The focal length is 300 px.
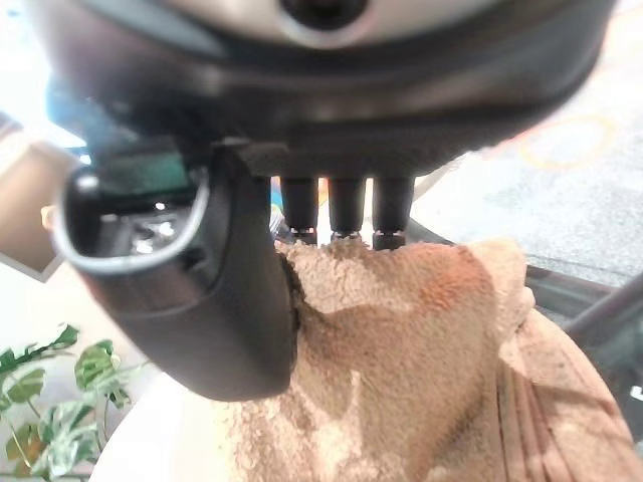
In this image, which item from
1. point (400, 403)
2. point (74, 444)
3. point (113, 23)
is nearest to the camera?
point (113, 23)

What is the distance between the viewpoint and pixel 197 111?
0.170 ft

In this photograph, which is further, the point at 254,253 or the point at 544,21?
the point at 254,253

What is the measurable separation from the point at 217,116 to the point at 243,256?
0.027 metres

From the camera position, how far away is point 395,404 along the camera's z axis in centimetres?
9.6

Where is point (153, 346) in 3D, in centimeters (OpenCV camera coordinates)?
(-3.8, 2.1, 6.9)

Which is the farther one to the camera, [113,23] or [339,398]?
[339,398]

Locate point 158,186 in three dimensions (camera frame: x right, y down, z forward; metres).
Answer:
(-0.029, -0.012, 0.055)

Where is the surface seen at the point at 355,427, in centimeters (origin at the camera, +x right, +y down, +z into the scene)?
(1.2, 5.8, 10.0)

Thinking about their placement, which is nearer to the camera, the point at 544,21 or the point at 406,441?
the point at 544,21

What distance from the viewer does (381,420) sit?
0.098m

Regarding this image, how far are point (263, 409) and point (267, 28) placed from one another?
0.332 ft

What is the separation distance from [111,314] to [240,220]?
0.032 meters

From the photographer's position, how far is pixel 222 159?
58 mm

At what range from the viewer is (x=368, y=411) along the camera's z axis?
3.82 inches

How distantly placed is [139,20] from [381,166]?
0.051 meters

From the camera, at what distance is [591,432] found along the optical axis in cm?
10.3

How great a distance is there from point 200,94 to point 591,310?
22.0 centimetres

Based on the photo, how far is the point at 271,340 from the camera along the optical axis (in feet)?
0.262

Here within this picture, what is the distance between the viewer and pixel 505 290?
9.7 cm

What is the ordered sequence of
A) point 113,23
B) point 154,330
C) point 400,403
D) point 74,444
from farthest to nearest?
point 74,444
point 400,403
point 154,330
point 113,23

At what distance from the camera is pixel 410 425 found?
0.099m
